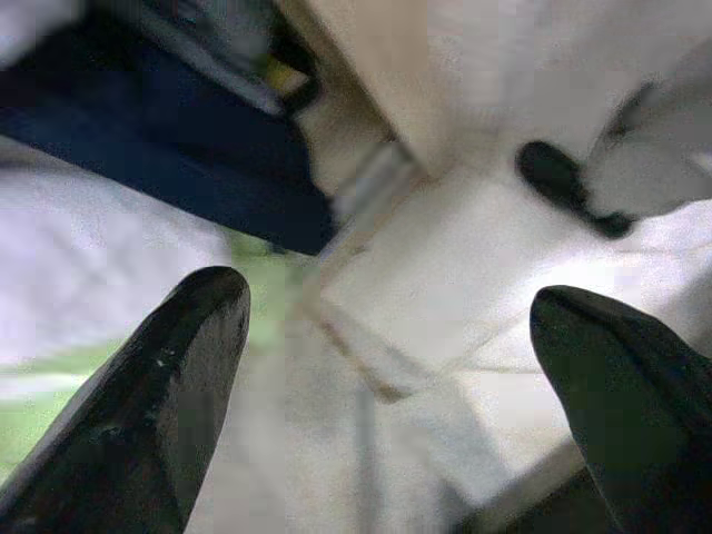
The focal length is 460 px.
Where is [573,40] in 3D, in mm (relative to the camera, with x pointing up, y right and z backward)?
(315, 298, -624)

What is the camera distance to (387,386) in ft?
2.28

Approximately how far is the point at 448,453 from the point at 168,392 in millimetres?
676

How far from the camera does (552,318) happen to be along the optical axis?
9.5 cm

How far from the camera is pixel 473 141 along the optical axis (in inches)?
25.87

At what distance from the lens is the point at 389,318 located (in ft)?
2.27

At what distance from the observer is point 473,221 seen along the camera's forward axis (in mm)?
660

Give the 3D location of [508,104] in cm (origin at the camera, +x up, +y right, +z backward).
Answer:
(23.5, 21.5, -64.6)

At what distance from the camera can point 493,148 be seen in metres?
0.65

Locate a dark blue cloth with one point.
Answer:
(135, 124)

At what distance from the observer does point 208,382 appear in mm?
77

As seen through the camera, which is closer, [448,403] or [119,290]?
[119,290]

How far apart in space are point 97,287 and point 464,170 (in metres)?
0.51

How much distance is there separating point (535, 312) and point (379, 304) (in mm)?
597

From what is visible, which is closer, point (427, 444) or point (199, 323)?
point (199, 323)

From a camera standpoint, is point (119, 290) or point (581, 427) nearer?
point (581, 427)

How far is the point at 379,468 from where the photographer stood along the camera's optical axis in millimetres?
700

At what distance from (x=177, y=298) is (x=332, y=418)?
2.226ft
